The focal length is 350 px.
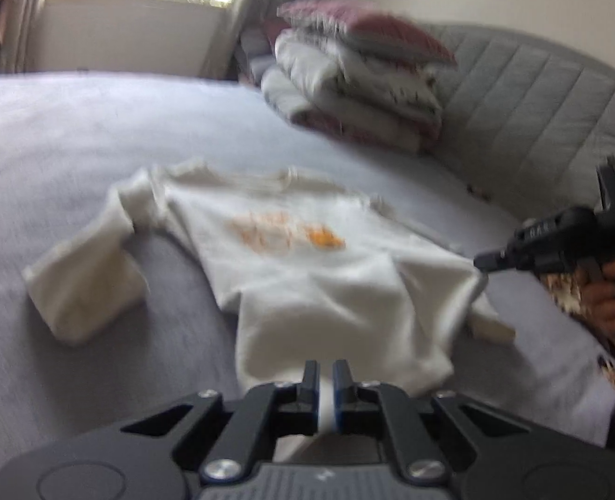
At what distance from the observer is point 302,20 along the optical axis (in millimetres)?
1127

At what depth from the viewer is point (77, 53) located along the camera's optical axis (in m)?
1.743

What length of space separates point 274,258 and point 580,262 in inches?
12.70

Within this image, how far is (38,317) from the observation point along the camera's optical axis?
0.215 meters

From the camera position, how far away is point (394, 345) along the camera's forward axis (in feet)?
0.836

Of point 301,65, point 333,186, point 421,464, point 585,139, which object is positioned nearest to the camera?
point 421,464

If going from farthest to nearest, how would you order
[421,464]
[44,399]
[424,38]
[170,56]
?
[170,56] > [424,38] > [44,399] > [421,464]

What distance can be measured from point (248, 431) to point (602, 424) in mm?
479

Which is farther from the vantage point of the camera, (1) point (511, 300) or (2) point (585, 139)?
(2) point (585, 139)

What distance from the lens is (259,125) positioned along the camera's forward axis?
915mm

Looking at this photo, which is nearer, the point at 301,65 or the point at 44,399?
the point at 44,399

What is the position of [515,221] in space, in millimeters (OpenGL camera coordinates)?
(611, 98, -898)

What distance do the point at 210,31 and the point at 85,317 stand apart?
8.407 feet

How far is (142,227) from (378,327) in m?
0.274

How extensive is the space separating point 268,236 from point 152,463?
368 millimetres

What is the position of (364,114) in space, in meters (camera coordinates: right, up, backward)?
(0.176, 0.435, -1.042)

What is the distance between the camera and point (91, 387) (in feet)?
0.618

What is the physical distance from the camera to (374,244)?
45.3cm

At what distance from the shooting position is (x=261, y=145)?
76.0cm

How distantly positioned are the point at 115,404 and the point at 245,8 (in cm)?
254.2

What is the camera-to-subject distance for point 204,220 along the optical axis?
39.5 centimetres

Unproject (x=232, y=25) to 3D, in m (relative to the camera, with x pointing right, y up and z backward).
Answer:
(-0.534, 1.572, -2.021)

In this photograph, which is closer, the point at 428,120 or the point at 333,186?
the point at 333,186
